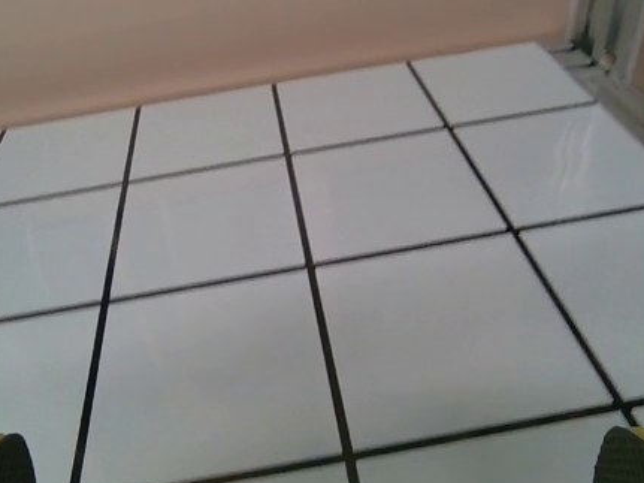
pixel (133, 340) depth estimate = 26.1 centimeters.
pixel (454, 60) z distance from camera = 43.5 centimeters.
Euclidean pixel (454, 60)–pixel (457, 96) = 5.3 centimeters.
